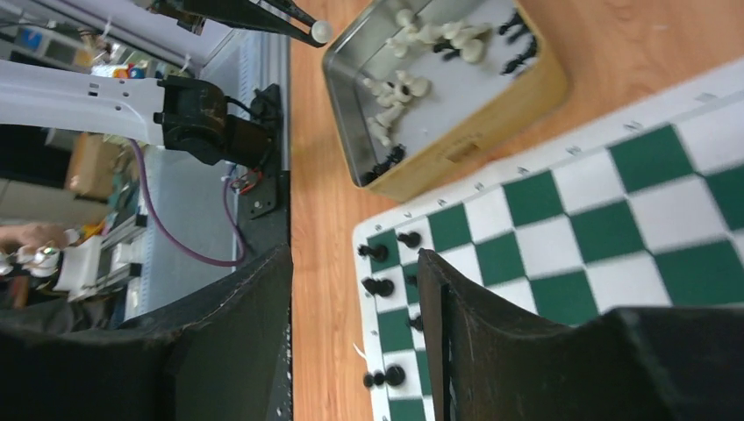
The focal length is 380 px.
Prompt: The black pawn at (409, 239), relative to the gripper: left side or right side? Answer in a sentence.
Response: To bring the tool in line with the black pawn at (409, 239), nudge it right.

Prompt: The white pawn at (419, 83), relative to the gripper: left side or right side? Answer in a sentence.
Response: To bring the tool in line with the white pawn at (419, 83), nudge it right.

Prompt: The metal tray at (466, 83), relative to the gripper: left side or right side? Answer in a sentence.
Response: To bring the tool in line with the metal tray at (466, 83), nudge it right.

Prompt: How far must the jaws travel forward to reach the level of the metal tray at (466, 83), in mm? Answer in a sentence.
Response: Ignoring sideways offset, the metal tray at (466, 83) is ahead of the fingertips along the approach axis by 219 mm.

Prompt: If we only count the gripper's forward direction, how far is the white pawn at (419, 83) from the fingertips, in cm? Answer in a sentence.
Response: Looking down the gripper's axis, the fingertips are behind the white pawn at (419, 83) by 24.0 cm.

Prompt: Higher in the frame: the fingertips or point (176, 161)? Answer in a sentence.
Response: Point (176, 161) is higher in the frame.

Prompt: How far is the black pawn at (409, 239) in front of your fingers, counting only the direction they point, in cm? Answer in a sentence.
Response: The approach depth from the fingertips to the black pawn at (409, 239) is about 11.2 cm.

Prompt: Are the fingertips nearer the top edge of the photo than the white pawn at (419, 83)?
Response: No.

